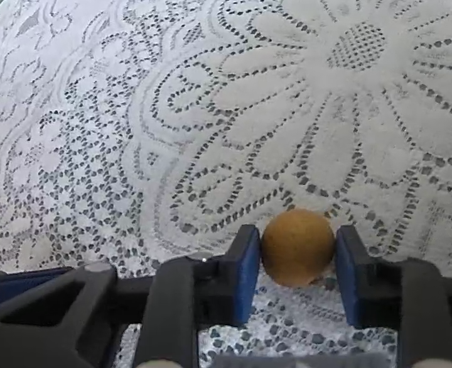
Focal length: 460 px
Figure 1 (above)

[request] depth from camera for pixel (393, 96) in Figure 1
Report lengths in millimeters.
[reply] 198
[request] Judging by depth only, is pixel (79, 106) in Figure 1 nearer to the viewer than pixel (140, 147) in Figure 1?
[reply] no
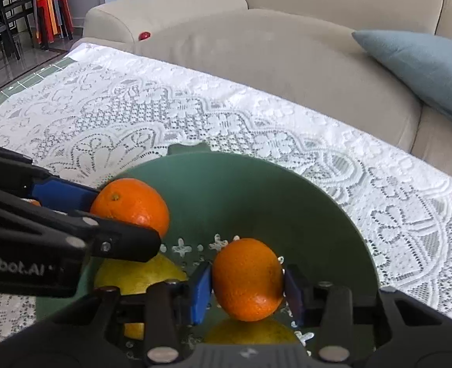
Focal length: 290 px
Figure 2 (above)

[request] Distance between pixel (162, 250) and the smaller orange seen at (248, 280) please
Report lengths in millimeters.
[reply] 132
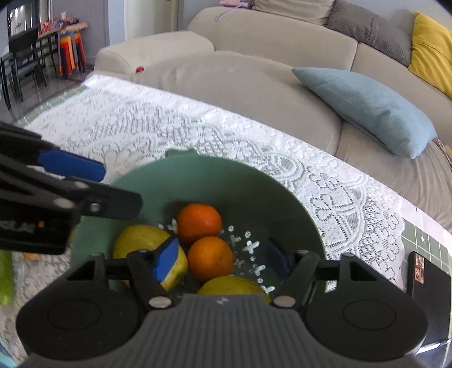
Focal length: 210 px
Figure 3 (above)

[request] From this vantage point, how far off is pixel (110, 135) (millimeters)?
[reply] 360
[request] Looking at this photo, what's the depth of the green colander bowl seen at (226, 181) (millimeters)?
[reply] 214
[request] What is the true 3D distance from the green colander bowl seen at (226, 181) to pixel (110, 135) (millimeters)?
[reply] 283
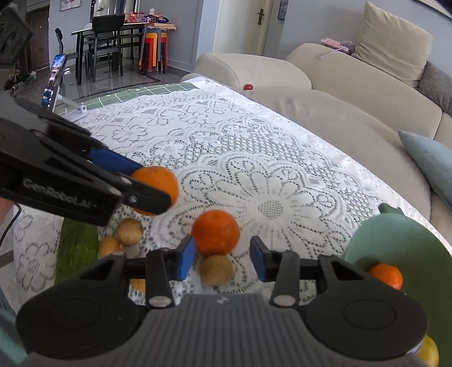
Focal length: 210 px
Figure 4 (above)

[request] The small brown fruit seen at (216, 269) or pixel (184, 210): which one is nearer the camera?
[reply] small brown fruit seen at (216, 269)
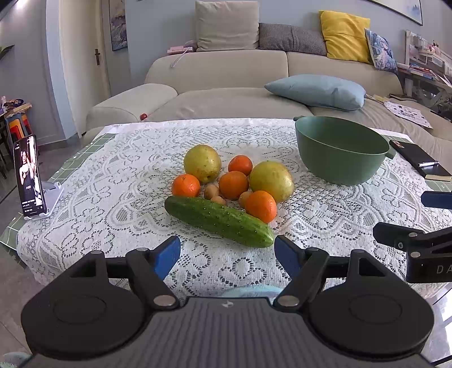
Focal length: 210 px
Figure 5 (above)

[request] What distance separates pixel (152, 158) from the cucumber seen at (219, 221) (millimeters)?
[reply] 295
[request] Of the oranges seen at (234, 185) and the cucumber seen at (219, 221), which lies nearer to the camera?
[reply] cucumber
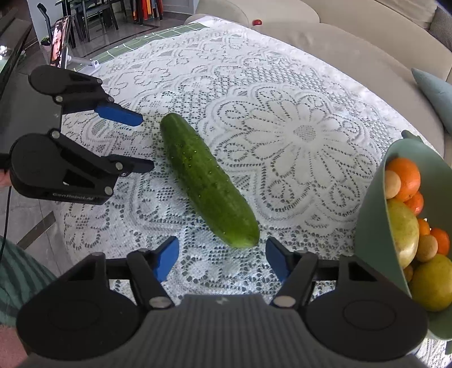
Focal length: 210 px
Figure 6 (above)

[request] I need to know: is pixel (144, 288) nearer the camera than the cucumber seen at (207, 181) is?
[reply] yes
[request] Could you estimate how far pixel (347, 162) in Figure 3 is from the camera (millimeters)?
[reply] 411
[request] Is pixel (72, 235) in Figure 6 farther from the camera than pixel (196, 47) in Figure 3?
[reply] no
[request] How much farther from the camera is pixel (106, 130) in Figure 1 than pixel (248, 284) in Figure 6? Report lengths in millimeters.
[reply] 111
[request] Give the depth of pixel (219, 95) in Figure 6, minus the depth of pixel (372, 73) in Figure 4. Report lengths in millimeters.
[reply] -503
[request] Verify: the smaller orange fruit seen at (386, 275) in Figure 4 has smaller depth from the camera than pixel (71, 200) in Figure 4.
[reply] no
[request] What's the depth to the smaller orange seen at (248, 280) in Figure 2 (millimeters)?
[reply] 126
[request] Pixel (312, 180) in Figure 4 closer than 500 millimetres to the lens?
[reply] yes
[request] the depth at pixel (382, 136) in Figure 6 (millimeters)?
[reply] 269
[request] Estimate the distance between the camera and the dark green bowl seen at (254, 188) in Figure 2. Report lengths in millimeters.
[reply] 214
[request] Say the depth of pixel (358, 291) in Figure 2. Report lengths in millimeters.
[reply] 148
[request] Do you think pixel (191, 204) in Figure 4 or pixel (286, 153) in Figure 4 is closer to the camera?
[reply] pixel (191, 204) in Figure 4
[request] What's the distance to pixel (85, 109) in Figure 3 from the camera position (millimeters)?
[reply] 435
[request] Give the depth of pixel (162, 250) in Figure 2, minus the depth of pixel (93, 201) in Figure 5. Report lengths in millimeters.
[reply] -107
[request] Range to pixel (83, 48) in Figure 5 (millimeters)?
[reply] 1792
